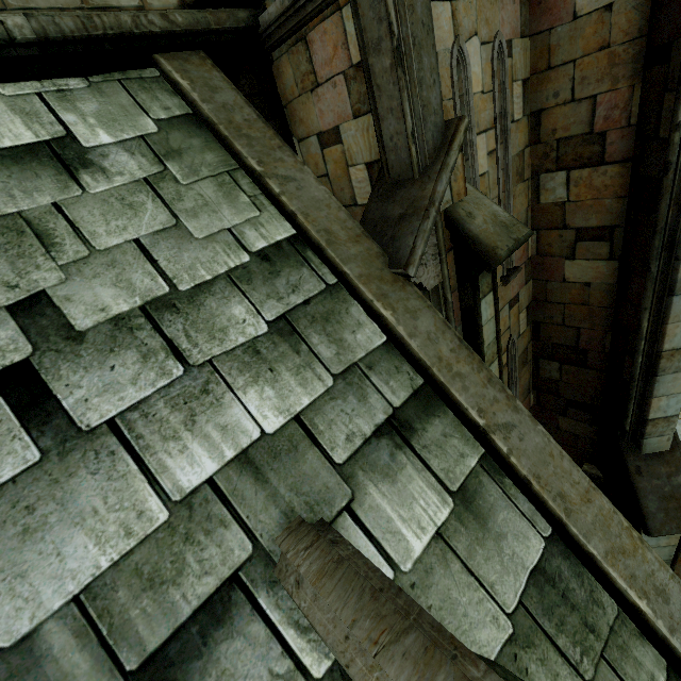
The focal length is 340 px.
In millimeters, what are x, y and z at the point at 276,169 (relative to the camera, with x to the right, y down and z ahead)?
(-640, -1698, 3385)

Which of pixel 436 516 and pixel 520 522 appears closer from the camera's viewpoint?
pixel 436 516

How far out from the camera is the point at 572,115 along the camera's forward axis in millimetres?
4742

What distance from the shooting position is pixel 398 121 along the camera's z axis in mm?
3314

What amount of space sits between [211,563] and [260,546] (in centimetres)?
29

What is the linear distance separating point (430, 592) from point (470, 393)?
5.08ft

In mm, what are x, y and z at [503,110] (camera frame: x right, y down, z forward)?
(2189, -3087, 4562)

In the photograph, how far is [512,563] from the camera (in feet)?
8.80

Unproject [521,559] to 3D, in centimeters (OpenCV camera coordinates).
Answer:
(145, 175, 273)

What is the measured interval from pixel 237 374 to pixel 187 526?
102 cm

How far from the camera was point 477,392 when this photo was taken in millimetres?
3076

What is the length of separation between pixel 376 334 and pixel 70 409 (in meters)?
2.29

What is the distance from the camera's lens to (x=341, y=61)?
12.1 feet

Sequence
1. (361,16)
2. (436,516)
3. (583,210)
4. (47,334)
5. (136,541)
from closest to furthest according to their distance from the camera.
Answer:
(136,541) → (47,334) → (436,516) → (361,16) → (583,210)

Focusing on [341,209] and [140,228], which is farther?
[341,209]

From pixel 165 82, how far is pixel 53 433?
3.54m

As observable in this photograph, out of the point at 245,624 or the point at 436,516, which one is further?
the point at 436,516

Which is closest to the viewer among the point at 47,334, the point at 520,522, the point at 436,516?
the point at 47,334

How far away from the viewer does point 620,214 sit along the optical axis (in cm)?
493

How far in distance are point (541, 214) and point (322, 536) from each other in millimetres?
5932

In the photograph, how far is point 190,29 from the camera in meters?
3.52

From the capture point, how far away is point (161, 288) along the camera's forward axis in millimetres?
2627

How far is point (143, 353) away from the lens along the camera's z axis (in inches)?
94.0
